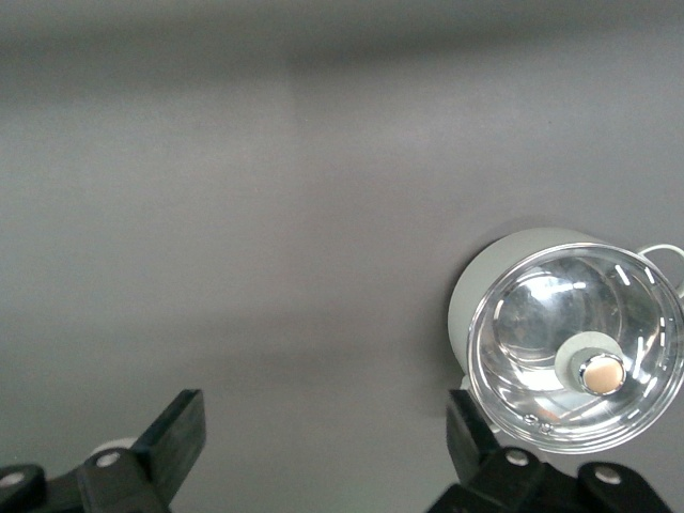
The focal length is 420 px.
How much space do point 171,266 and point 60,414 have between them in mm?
319

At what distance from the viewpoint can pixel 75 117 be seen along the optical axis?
1.892ft

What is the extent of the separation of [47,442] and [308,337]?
47.4 centimetres

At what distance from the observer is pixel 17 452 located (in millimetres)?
675

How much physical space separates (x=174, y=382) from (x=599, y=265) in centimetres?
62.3

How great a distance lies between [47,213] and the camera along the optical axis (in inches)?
23.75

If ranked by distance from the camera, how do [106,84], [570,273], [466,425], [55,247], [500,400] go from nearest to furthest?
[466,425]
[500,400]
[570,273]
[106,84]
[55,247]

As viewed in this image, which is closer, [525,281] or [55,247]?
[525,281]

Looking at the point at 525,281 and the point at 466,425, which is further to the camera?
the point at 525,281

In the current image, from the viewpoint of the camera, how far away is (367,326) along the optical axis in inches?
23.73

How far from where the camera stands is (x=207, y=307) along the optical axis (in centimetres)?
61.3

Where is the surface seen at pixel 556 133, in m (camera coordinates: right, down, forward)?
(0.278, -0.165, 0.540)

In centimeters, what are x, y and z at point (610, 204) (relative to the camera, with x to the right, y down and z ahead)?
(35.7, -7.2, 55.1)

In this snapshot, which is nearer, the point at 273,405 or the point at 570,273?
the point at 570,273

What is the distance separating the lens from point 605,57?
0.521 meters

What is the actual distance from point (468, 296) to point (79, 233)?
55.8 centimetres

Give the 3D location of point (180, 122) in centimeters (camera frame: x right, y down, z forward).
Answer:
(-22.8, -18.8, 56.9)

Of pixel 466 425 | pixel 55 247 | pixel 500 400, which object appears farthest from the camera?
pixel 55 247

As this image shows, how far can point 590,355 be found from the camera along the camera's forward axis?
402 mm

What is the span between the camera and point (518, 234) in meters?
0.537

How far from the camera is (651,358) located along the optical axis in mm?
486

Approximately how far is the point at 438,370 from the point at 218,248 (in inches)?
14.45

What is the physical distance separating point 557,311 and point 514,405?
13.9 cm
